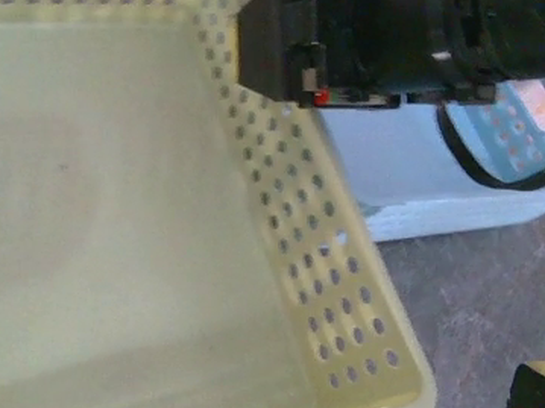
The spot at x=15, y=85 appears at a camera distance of 32 centimetres.
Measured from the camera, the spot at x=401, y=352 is 28 centimetres away.
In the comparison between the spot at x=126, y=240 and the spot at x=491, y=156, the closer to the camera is the spot at x=126, y=240.
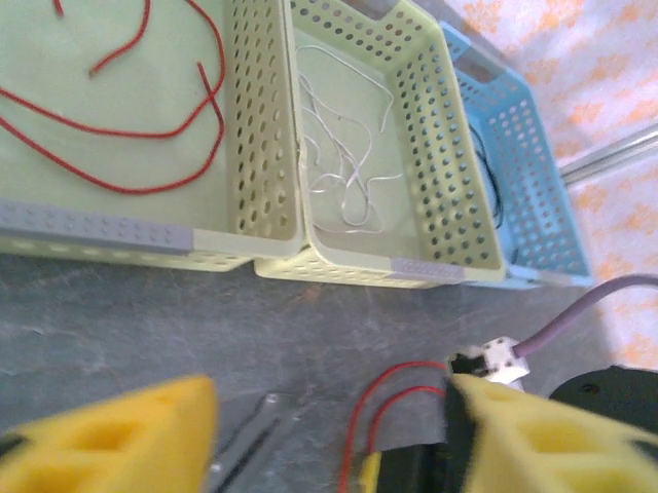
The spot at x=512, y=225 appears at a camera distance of 55 centimetres.
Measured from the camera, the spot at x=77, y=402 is 21 centimetres away.
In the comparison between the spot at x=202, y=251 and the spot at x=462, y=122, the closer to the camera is the spot at x=202, y=251.
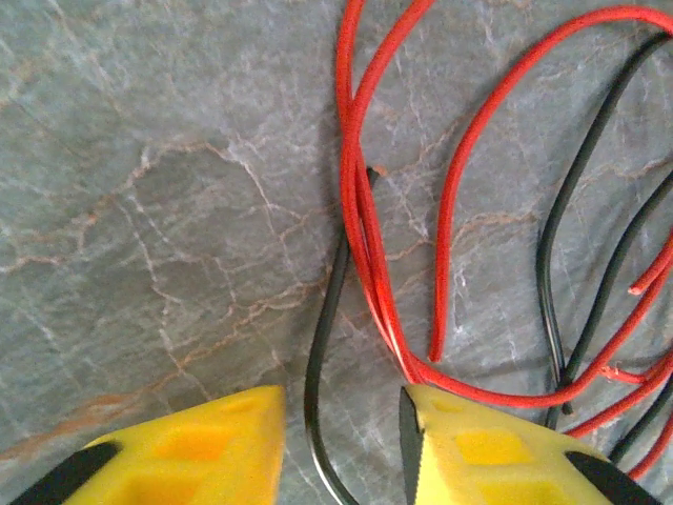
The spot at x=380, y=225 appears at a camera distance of 10 centimetres.
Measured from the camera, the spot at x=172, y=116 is 8 centimetres away.
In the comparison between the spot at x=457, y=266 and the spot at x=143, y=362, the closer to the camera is the spot at x=143, y=362.
